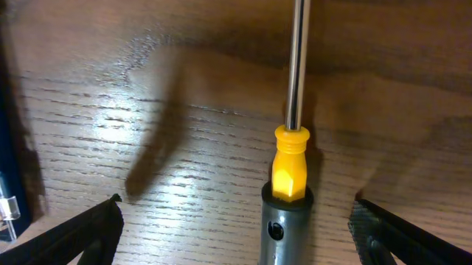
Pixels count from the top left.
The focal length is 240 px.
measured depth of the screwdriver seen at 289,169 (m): 0.075
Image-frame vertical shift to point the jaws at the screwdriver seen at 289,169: up
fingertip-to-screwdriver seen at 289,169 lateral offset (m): right: 0.018
